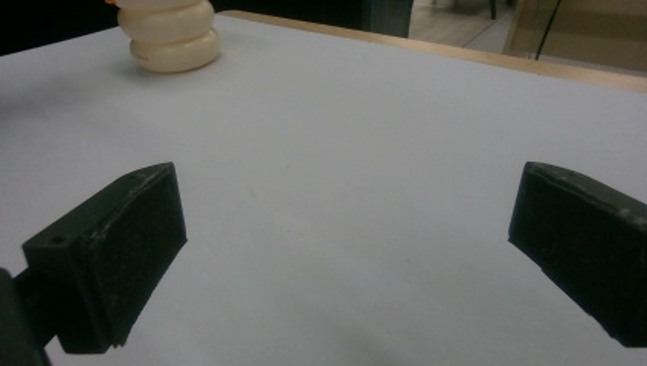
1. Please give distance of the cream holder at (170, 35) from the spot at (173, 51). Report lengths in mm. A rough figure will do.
Close to 16 millimeters.
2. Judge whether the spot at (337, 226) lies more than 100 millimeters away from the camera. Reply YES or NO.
YES
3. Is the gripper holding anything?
No, there is nothing between its fingers.
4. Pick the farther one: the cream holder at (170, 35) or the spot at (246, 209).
The cream holder at (170, 35) is the more distant one.
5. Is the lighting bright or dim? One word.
Dim
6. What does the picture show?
Two dark gripper fingers are spread open over a mostly empty white tabletop, with a cream-colored ringed object near the far left edge.
